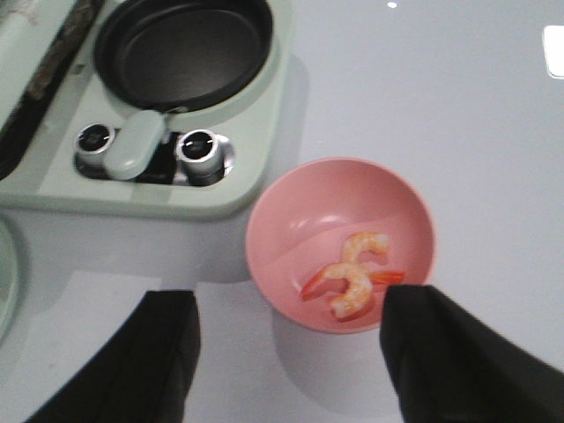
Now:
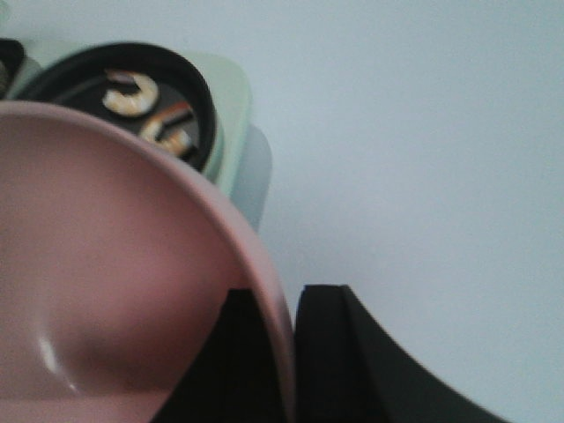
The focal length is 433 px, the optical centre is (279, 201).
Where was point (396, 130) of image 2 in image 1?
[404, 53]
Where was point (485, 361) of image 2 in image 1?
[493, 199]
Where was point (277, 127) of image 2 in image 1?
[308, 57]
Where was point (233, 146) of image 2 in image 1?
[283, 52]
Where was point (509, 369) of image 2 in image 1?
[513, 202]
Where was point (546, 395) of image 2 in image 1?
[544, 217]
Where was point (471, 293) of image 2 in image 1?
[476, 155]
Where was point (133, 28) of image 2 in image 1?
out of view
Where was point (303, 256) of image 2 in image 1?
[341, 141]
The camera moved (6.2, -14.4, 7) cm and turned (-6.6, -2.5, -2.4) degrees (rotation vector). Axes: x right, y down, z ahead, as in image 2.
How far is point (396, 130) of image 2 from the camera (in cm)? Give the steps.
Match in image 1: (404, 53)
Lens distortion: small
Without the rotation = (404, 53) rotated by (6.6, 2.5, 2.4) degrees = (439, -2)
Disparity in y = -2 - 130 = -132 px
Pixels from centre = -2 - 201 = -203 px
Depth = (focal length * move down - pixels from centre * move ahead) / disparity = (433 * (-14.4) - (-203) * 7) / (-132) = (-6235.2 - (-1421)) / (-132) = -4814.2 / (-132) = 36.5 cm
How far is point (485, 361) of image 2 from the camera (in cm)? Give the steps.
Match in image 1: (493, 199)
Lens distortion: small
Without the rotation = (493, 199) rotated by (6.6, 2.5, 2.4) degrees = (519, 158)
Disparity in y = 158 - 361 = -203 px
Pixels from centre = 158 - 201 = -43 px
Depth = (focal length * move down - pixels from centre * move ahead) / disparity = (433 * (-14.4) - (-43) * 7) / (-203) = (-6235.2 - (-301)) / (-203) = -5934.2 / (-203) = 29.2 cm
